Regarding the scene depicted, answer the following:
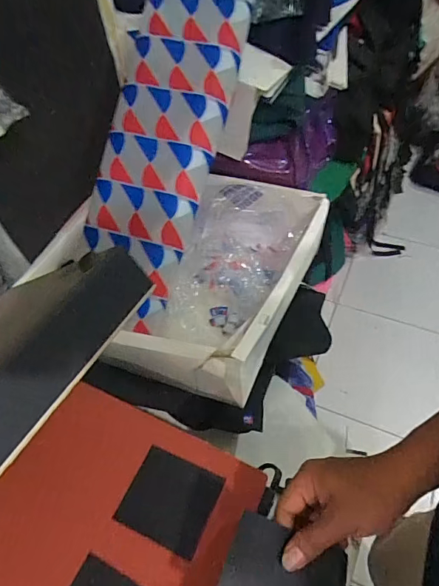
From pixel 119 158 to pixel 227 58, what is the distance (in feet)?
0.76

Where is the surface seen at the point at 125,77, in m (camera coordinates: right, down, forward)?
(-0.161, -0.368, 0.724)

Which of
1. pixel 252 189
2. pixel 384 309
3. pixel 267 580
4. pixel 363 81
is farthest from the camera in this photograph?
pixel 384 309

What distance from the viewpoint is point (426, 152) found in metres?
2.04

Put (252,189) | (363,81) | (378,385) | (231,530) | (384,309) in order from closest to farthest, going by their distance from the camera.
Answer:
(231,530) < (252,189) < (363,81) < (378,385) < (384,309)

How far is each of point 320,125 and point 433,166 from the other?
1.12 m

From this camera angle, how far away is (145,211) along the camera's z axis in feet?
2.22

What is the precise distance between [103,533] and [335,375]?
3.341 feet

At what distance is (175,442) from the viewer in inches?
20.29

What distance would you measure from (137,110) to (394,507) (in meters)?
0.64

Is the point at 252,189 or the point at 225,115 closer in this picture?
the point at 225,115

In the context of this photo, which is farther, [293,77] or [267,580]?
[293,77]

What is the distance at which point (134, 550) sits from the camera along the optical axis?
44.9cm

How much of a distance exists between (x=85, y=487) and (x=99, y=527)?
0.04 metres

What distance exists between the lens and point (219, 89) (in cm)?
66.9

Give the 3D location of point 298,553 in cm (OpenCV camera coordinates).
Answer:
(6.6, 21.9, 35.7)

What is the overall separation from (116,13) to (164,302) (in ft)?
1.67

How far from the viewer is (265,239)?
2.783ft

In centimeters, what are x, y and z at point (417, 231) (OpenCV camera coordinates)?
(78.9, -24.6, 169.0)

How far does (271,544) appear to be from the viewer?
36.2cm

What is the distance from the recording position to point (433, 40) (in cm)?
165.3

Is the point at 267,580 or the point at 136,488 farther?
the point at 136,488

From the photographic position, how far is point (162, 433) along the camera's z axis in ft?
1.71
